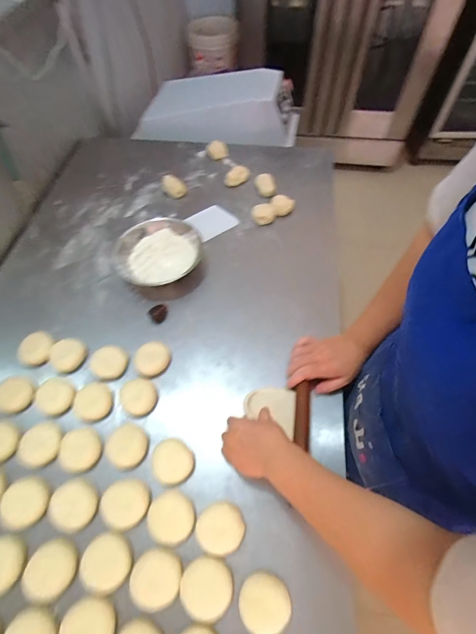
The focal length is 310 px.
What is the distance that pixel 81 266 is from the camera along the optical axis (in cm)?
73.5

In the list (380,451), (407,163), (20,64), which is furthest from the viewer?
(407,163)

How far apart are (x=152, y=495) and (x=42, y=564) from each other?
0.164 meters

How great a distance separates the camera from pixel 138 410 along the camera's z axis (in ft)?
1.805

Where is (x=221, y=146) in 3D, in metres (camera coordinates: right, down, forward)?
(-0.049, -0.519, 0.957)

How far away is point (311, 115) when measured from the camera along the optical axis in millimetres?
1814

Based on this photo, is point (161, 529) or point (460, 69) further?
point (460, 69)

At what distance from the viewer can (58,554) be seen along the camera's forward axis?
1.476ft

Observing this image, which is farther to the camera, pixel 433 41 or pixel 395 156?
pixel 395 156

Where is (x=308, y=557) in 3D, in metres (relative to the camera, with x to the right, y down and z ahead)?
(0.104, 0.352, 0.454)

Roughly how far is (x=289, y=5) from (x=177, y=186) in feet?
4.744

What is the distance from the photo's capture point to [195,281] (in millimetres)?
707

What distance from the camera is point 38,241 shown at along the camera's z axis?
0.804m

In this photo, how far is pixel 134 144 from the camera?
3.160ft

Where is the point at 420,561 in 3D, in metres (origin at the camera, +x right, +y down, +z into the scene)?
(0.151, 0.202, 0.255)

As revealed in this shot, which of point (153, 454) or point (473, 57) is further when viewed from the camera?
point (473, 57)

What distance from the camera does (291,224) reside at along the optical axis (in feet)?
2.585

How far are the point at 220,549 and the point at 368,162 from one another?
2210 millimetres

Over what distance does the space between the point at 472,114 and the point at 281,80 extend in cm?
146.4

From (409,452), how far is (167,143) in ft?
3.378

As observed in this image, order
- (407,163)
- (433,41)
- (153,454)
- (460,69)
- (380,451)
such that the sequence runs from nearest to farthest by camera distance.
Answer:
(380,451) → (153,454) → (433,41) → (460,69) → (407,163)

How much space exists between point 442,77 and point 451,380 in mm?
2149

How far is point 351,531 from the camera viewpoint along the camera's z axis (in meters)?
0.303
